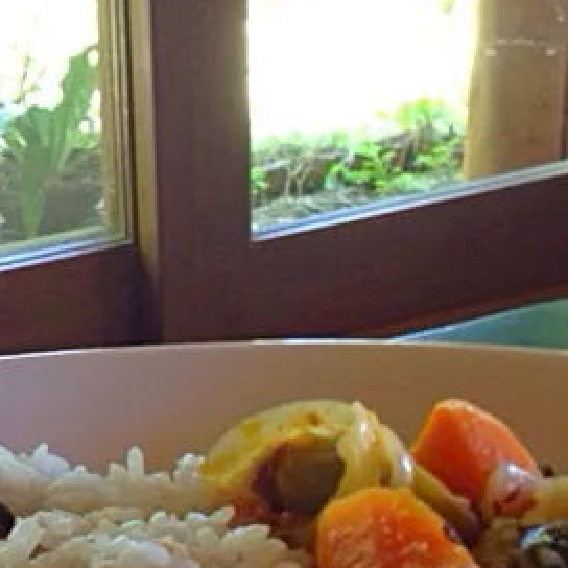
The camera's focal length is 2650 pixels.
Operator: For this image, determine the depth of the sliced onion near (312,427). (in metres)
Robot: 0.600 metres.
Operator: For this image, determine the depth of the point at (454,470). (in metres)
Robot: 0.593 metres.
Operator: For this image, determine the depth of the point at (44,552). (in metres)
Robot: 0.589 metres.
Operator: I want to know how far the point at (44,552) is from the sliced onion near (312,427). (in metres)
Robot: My estimate is 0.068 metres.
